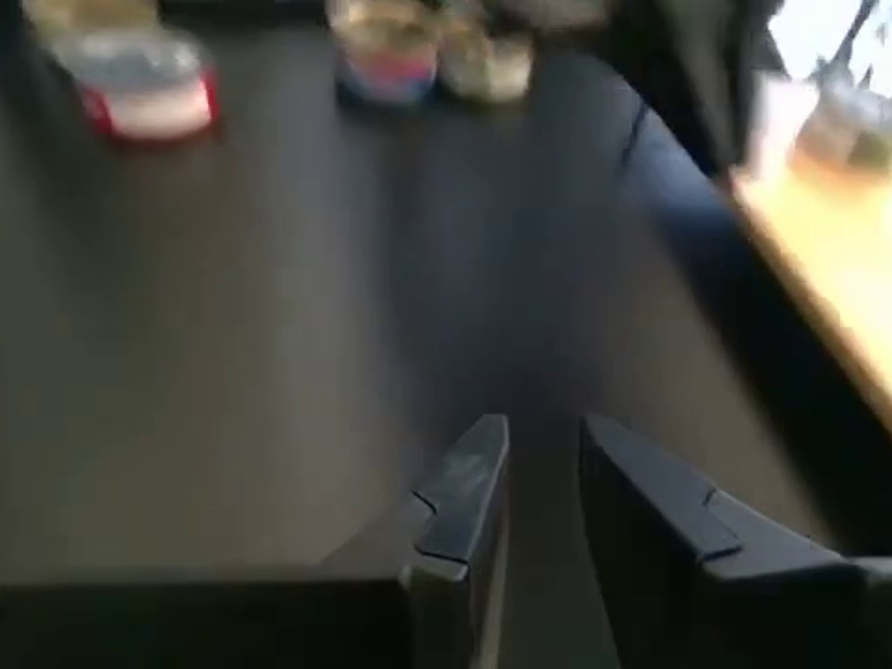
Given the gripper's current pointing direction, how far ahead of the fingertips is the red-sided can located at (142, 71)? A rough figure will do.
Answer:
326 millimetres.
State whether the red-sided can located at (142, 71) appears left or right of the gripper.
Answer:
Left.
Measure how far the red-sided can located at (142, 71) sits above or below the gripper's centerline in the wrist view. A rough figure will do.
Answer:
80 millimetres up.
